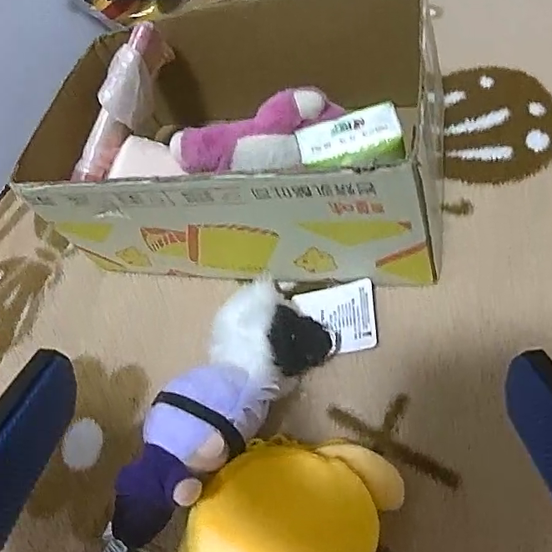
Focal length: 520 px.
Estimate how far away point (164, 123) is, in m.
0.433
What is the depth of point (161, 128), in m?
0.436
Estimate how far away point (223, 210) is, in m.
0.252
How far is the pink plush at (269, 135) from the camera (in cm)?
32.3
